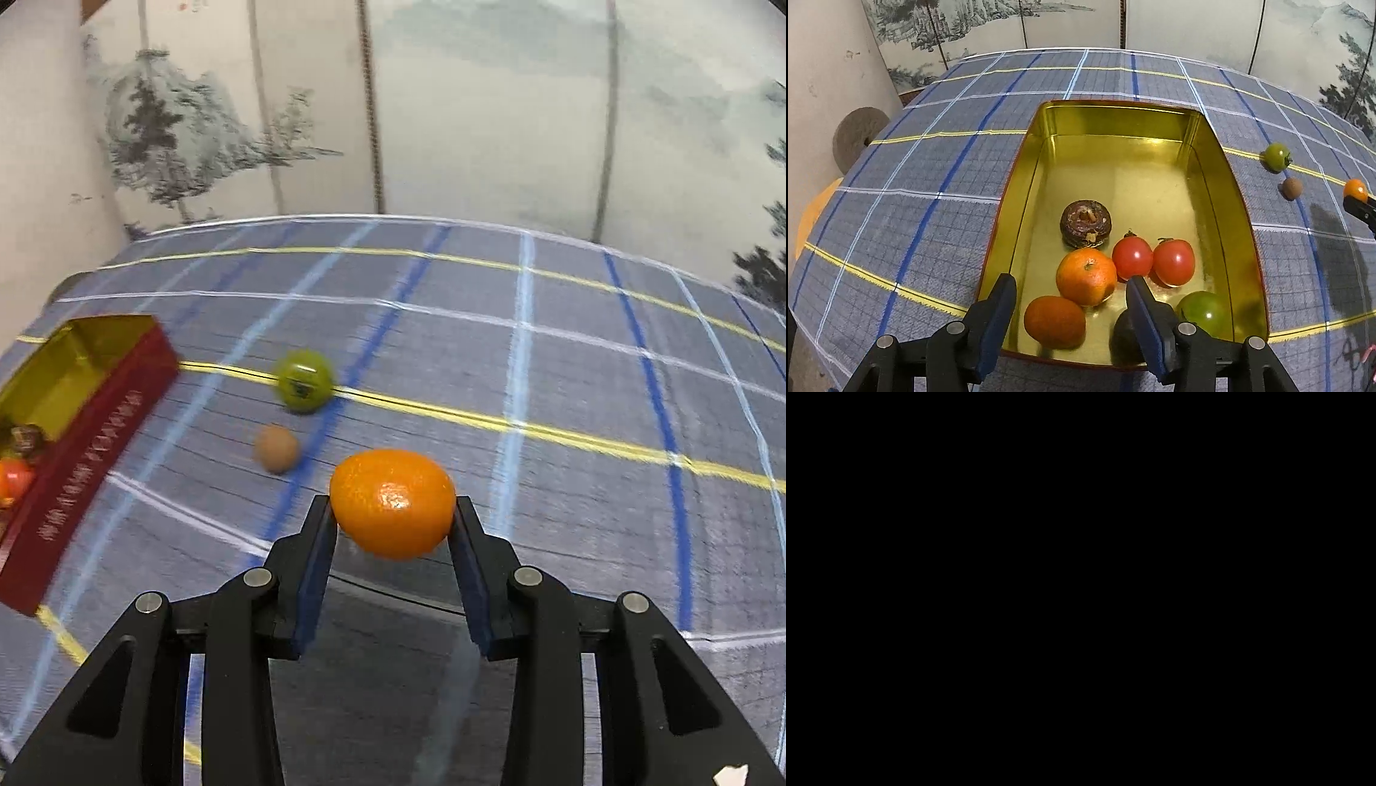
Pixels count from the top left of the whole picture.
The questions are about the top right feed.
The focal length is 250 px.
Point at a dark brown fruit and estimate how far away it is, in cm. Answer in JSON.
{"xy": [1086, 224], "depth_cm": 18.5}
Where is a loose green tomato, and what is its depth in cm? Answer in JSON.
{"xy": [1277, 156], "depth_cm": 21.7}
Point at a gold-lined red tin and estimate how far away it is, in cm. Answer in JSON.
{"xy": [1110, 122], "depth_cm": 25.8}
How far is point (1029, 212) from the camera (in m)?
0.221
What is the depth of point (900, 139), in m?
0.329
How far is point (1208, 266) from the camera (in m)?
0.179
